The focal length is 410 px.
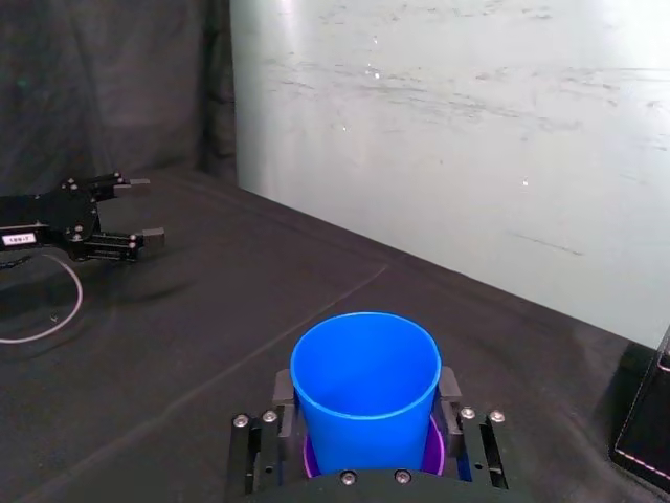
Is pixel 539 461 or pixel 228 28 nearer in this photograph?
pixel 539 461

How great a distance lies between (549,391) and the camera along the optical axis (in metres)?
0.325

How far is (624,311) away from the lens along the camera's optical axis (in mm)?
610

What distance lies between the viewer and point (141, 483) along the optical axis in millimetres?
256

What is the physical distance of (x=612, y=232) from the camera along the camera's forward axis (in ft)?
1.924

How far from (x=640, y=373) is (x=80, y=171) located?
0.851 m

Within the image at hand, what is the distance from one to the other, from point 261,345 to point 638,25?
22.85 inches

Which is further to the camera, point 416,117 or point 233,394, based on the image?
point 416,117

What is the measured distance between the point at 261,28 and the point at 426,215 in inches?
23.53

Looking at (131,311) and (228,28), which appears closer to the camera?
(131,311)

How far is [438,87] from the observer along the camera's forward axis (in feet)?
2.308

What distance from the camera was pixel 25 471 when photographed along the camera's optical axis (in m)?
0.262

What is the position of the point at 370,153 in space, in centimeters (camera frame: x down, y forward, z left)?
(-21.6, 85.3, -6.4)

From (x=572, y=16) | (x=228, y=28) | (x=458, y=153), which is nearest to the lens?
(x=572, y=16)

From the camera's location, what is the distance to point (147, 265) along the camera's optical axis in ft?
1.614

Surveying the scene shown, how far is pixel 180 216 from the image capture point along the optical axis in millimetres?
624

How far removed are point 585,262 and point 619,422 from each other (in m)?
0.386

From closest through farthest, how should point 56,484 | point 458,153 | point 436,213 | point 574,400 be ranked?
point 56,484
point 574,400
point 458,153
point 436,213

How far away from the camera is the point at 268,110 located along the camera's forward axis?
3.408 feet

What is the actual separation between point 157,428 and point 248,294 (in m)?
0.173

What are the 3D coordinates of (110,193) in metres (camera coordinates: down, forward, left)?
(-0.064, 0.404, 0.225)

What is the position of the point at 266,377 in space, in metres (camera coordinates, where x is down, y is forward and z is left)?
(0.098, 0.336, 0.059)

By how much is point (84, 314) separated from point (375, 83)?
637mm
